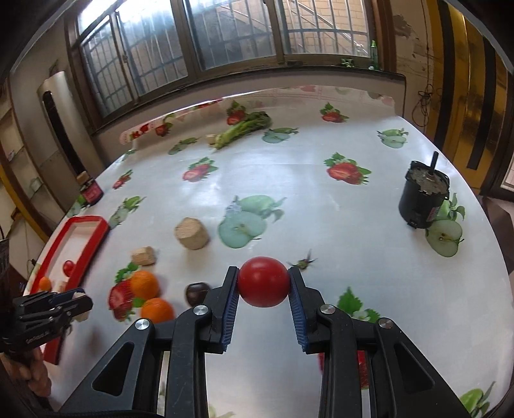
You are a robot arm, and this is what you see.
the red tomato near [263, 280] span across - 0.028 m
